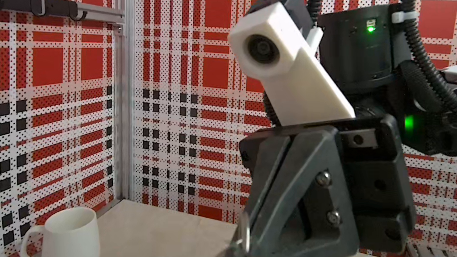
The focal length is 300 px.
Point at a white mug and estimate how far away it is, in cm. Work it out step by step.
Position in the image: (71, 235)
Edge pixels: (20, 250), (99, 240)
Size in the image = √((99 − 20)² + (250 − 240)²) = 80 px
True size ≈ 14.1 cm
Depth = focal length × true size / size in the image = 300 × 14.1 / 80 = 52.9 cm
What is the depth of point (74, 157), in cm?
71.0
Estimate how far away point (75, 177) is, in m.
0.72
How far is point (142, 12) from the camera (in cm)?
78.8
